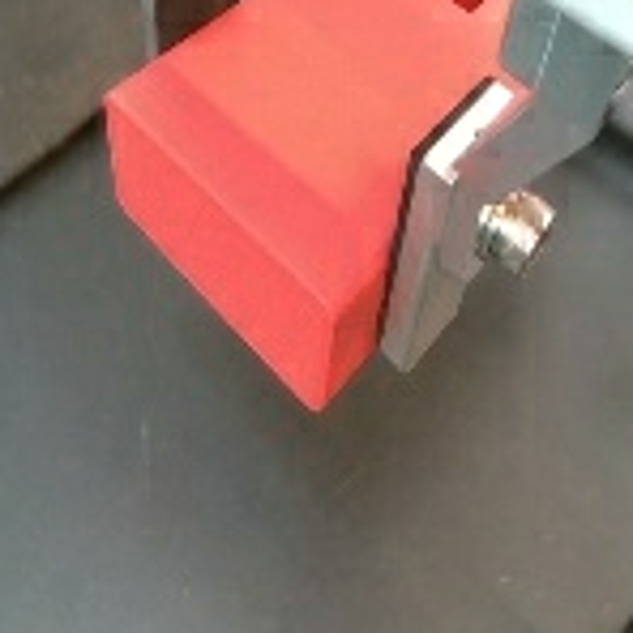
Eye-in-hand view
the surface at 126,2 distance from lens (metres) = 0.25
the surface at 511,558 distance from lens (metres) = 0.18
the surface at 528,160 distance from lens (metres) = 0.11
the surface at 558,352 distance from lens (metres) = 0.21
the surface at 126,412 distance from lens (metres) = 0.19
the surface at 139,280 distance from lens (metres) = 0.21
